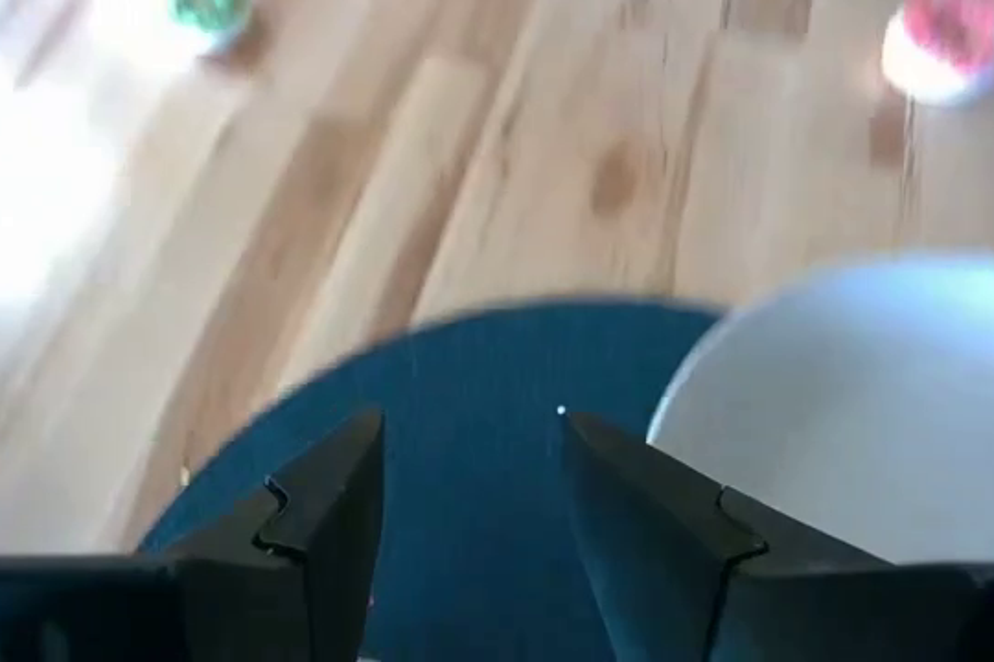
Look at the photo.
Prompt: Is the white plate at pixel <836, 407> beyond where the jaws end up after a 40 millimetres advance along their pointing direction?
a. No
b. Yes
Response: b

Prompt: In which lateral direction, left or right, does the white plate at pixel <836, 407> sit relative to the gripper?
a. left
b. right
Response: b

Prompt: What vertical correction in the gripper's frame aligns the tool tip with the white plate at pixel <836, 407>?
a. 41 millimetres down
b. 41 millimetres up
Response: a

